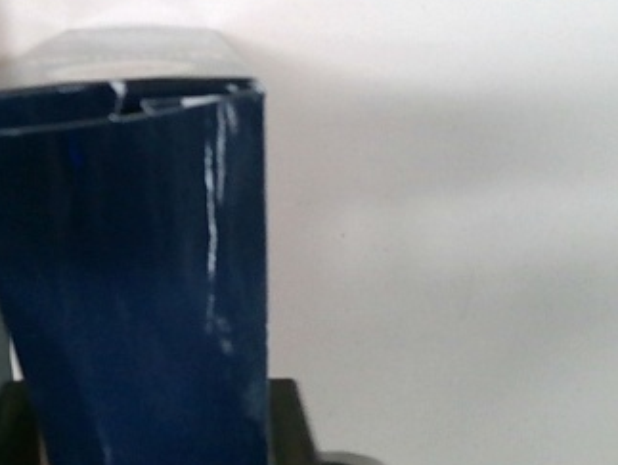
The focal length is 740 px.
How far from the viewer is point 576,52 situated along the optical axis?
20.6cm

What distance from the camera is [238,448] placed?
12.7cm

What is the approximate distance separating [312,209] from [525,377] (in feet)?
0.277

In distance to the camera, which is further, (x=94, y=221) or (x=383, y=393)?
(x=383, y=393)

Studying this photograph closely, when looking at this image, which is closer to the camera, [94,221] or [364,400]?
[94,221]

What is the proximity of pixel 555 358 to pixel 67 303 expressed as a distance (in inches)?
6.56

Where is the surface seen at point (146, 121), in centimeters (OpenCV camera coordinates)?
(-2.3, -1.6, 10.4)

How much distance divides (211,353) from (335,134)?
0.095 meters

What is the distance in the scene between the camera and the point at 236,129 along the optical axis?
110mm

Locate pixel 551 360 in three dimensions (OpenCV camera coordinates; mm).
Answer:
(70, 37, 235)

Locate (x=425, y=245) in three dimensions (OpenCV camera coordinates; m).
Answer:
(0.032, 0.003, 0.216)

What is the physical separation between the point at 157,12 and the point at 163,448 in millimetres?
110

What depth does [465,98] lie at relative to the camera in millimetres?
204

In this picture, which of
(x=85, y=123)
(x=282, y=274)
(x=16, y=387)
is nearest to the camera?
(x=85, y=123)

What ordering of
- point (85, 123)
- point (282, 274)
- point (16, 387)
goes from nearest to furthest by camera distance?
point (85, 123) → point (16, 387) → point (282, 274)

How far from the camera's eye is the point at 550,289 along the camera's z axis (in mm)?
228

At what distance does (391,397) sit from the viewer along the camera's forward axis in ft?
0.756

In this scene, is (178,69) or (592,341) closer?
(178,69)

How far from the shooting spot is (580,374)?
239 millimetres

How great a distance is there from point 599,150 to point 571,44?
31 millimetres

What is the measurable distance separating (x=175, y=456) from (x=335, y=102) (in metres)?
0.107

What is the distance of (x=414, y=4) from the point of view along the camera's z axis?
193mm

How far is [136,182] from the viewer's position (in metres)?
0.107
